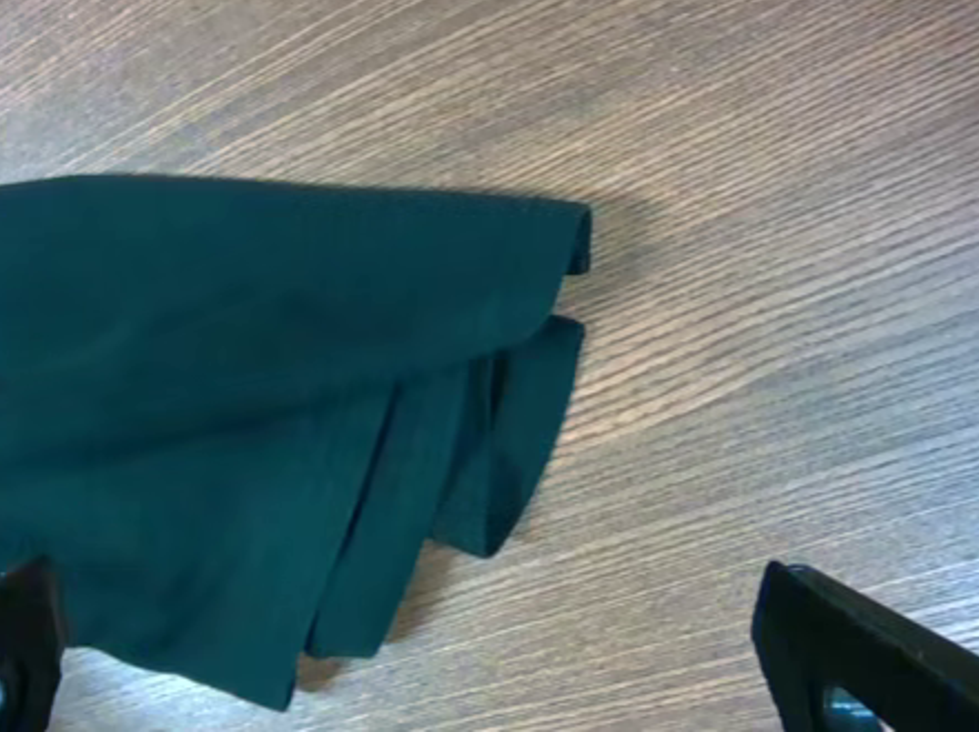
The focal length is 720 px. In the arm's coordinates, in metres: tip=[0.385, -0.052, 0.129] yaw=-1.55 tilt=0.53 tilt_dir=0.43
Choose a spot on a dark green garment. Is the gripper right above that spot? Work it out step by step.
Dark green garment: pixel (198, 387)
Where the gripper would land: (523, 464)
Error right in the picture ≈ -0.108 m
Error up in the picture ≈ 0.023 m
Picture right, in the arm's axes = (cos(yaw), sin(yaw)) = (cos(-1.55), sin(-1.55)) = (0.021, -1.000)
Picture up, in the arm's axes = (-sin(yaw), cos(yaw)) = (1.000, 0.021)
Move = error right × picture right + error up × picture up = -0.108 × (0.021, -1.000) + 0.023 × (1.000, 0.021) = (0.021, 0.108) m
Target = tip + move = (0.385, -0.052) + (0.021, 0.108) = (0.406, 0.056) m
Distance to move = √(0.021² + 0.108²) = 0.110 m
Lined up (within 0.02 m)? 0.110 ≥ 0.02, so no
